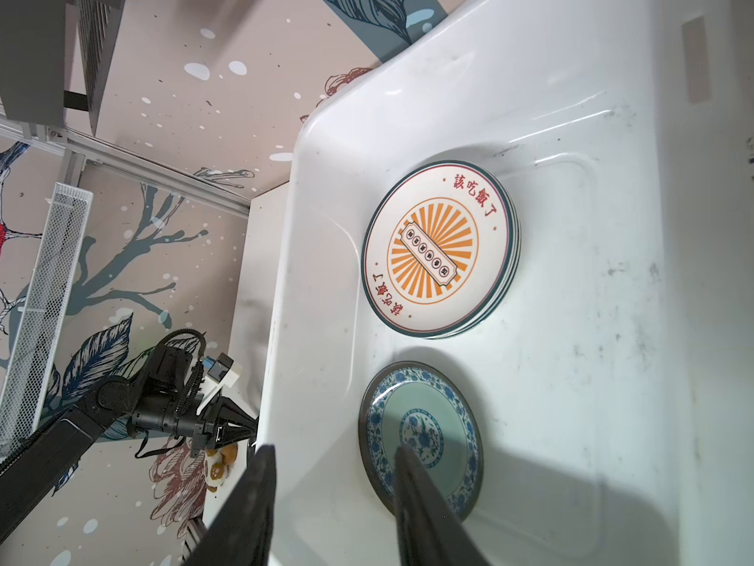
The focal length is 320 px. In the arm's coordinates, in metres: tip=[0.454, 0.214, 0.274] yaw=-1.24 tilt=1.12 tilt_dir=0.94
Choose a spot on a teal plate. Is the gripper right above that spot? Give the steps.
Teal plate: at (415, 411)
Spot straight below the gripper: (575, 425)
Offset right in the image: about -0.146 m
Offset up in the image: about 0.010 m
Image right, in the arm's axes = (cos(yaw), sin(yaw)) = (cos(-1.24), sin(-1.24)) = (0.325, -0.946)
Image up, in the arm's axes = (-sin(yaw), cos(yaw)) = (0.946, 0.325)
Move = offset right * image right + offset up * image up = -0.146 * (0.325, -0.946) + 0.010 * (0.946, 0.325) = (-0.038, 0.141) m
Target = tip + move = (0.454, 0.214) + (-0.038, 0.141) = (0.416, 0.355) m
Length of the move = sqrt((-0.038)^2 + 0.141^2) = 0.146 m
Lined up (within 0.02 m)? 0.146 >= 0.02, so no
